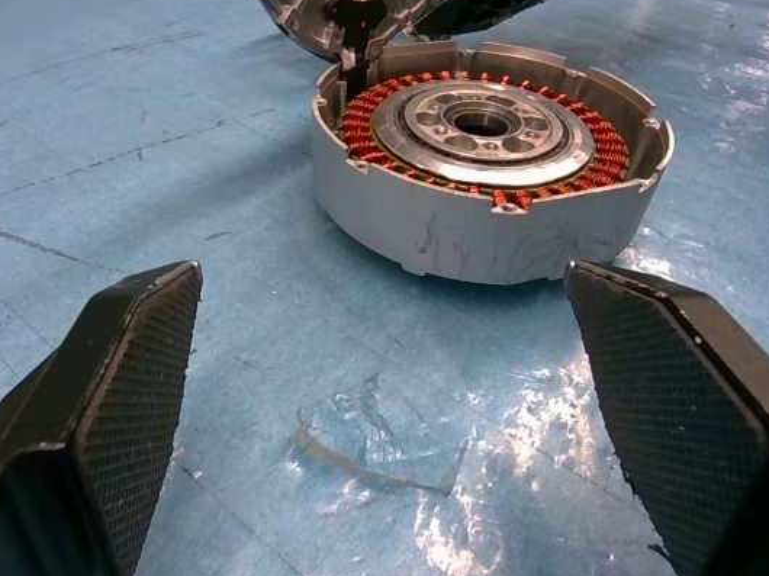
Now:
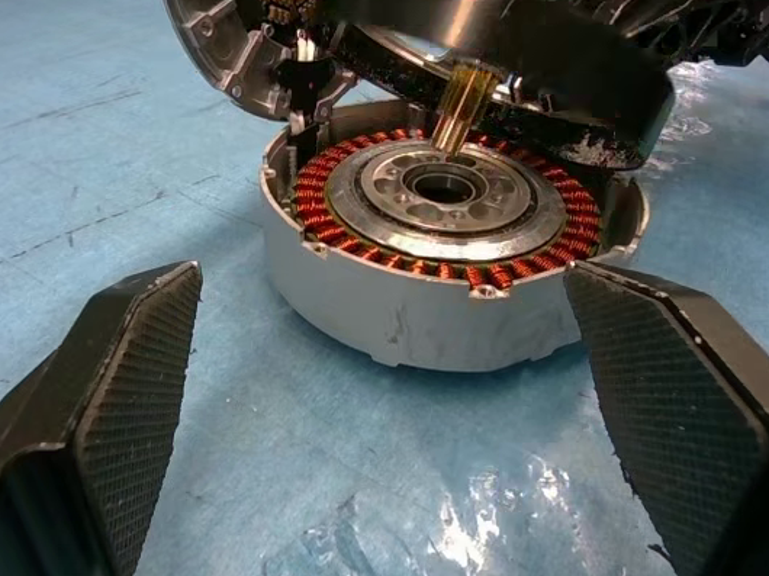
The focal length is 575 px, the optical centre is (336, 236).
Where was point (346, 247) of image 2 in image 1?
[385, 166]
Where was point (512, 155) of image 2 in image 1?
[550, 99]
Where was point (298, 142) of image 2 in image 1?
[348, 77]
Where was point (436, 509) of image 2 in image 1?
[450, 391]
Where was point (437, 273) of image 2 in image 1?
[466, 191]
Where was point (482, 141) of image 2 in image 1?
[523, 85]
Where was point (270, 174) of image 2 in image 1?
[322, 103]
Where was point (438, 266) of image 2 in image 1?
[469, 188]
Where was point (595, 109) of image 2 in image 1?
moved
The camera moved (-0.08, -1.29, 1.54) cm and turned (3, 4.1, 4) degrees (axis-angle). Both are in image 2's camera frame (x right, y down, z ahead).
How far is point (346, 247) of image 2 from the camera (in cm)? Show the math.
In image 1: (385, 166)
Lens distortion: small
Corrected for the turn = (385, 166) rotated by (-3, -4.1, -4) degrees = (340, 195)
Parallax in y = 195 - 247 = -52 px
Pixels from centre = 195 - 236 = -41 px
Depth = (focal length * move down - pixels from centre * move ahead) / parallax = (575 * (-1.29) - (-41) * 1.54) / (-52) = (-741.75 - (-63.14)) / (-52) = -678.61 / (-52) = 13.1 cm
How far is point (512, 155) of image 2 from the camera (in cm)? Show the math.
In image 1: (550, 99)
Lens distortion: small
Corrected for the turn = (550, 99) rotated by (-3, -4.1, -4) degrees = (494, 121)
Parallax in y = 121 - 155 = -34 px
Pixels from centre = 121 - 236 = -115 px
Depth = (focal length * move down - pixels from centre * move ahead) / parallax = (575 * (-1.29) - (-115) * 1.54) / (-34) = (-741.75 - (-177.1)) / (-34) = -564.65 / (-34) = 16.6 cm
